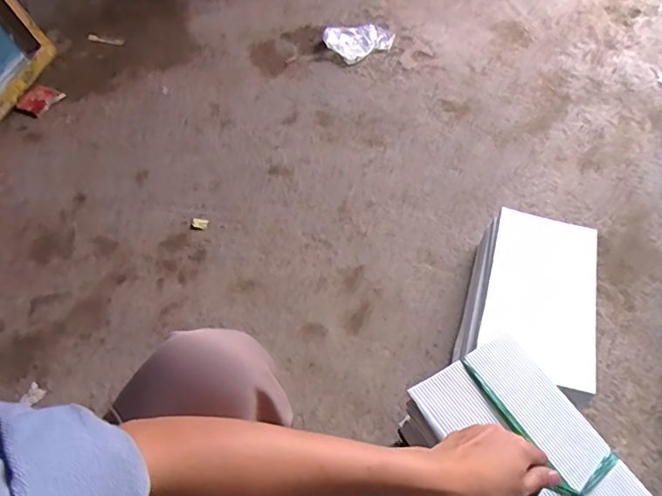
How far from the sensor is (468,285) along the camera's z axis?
814 mm

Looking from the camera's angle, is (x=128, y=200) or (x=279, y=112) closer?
(x=128, y=200)

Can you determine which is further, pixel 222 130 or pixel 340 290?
pixel 222 130

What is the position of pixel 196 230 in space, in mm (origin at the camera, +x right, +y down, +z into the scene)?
(-242, -32, 889)

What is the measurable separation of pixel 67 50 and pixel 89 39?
2.42 inches

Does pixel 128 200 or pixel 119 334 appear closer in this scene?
pixel 119 334

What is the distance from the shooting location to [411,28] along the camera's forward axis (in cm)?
129.5

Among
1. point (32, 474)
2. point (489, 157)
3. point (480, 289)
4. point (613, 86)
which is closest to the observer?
point (32, 474)

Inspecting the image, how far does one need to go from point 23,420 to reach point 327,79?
40.85 inches

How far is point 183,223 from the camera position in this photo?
89.2 cm

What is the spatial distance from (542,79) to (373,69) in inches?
15.89

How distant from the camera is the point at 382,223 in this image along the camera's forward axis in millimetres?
899

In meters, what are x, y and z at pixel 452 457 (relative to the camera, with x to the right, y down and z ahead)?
(0.090, 0.154, 0.366)

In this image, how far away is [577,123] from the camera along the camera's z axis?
1.084 m

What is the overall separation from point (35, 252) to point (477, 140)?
2.852 ft

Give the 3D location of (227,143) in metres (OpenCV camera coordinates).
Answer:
(-0.210, -0.212, 1.008)

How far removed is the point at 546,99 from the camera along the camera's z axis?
3.722 feet

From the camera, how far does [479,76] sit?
118.5 centimetres

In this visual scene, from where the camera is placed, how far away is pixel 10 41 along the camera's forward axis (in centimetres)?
107.8

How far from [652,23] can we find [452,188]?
0.887 meters

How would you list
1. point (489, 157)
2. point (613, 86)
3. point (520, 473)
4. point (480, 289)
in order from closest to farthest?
1. point (520, 473)
2. point (480, 289)
3. point (489, 157)
4. point (613, 86)

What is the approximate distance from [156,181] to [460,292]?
1.977ft

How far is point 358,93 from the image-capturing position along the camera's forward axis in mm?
1130
